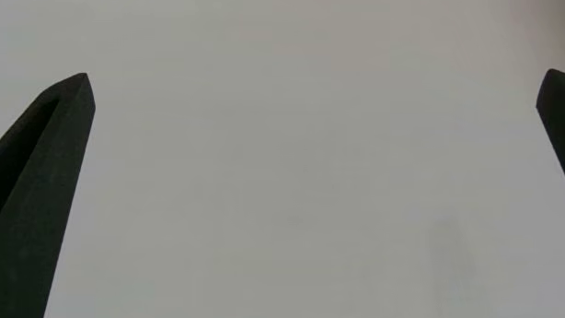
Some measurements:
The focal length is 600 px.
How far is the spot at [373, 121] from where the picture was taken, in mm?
392
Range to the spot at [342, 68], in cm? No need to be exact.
42
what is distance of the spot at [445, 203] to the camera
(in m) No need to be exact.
0.35
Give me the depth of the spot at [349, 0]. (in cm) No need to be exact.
48
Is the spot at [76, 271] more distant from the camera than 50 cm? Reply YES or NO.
NO
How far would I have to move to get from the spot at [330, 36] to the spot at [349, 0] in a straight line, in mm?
53
